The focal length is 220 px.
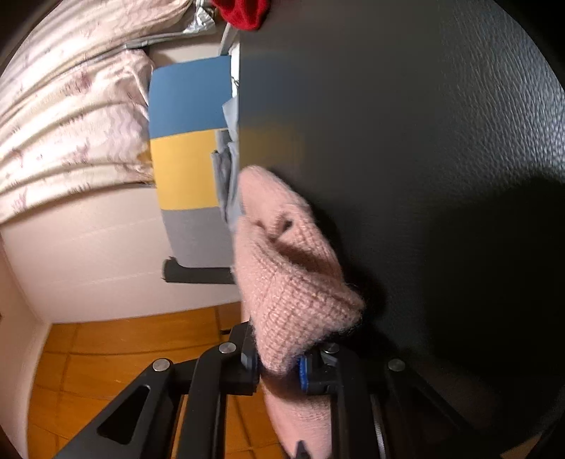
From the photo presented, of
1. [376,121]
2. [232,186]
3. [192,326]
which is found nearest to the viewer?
[376,121]

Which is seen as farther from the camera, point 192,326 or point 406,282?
point 192,326

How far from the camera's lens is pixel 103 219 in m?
1.085

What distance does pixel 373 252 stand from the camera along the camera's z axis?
0.093 meters

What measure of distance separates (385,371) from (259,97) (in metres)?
0.280

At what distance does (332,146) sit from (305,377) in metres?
0.110

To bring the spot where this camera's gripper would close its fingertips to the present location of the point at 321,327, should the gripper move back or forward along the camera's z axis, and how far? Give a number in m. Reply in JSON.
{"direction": "back", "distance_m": 0.053}

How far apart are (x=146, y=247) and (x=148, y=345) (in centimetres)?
70.7

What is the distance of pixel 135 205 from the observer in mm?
1125

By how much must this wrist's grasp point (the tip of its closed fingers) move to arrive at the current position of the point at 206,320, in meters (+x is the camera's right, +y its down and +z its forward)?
(-0.524, 0.509, 1.387)

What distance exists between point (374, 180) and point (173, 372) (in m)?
0.108

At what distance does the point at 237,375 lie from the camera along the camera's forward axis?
0.218ft

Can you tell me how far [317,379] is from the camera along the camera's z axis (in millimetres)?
65

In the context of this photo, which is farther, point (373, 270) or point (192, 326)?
point (192, 326)

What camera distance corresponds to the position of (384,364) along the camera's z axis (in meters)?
0.066

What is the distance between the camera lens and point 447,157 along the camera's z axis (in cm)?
4.6

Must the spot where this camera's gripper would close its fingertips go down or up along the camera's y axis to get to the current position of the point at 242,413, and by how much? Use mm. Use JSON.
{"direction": "down", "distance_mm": 873}

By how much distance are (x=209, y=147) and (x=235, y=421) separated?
1.384m

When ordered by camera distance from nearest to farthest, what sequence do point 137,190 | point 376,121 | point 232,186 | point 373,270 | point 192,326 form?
point 376,121, point 373,270, point 232,186, point 137,190, point 192,326

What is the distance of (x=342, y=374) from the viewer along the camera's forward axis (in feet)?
0.203

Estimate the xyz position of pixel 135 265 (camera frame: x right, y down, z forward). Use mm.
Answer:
(-989, 129, 1297)

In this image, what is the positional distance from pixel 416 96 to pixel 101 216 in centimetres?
156.4

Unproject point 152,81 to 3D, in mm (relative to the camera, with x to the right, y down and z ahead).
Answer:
(-585, -780, 684)

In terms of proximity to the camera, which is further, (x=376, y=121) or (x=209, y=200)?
(x=209, y=200)

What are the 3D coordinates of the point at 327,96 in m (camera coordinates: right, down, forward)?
(0.028, -0.083, 0.098)

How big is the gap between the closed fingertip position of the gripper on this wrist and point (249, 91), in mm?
296

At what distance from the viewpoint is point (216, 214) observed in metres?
1.039
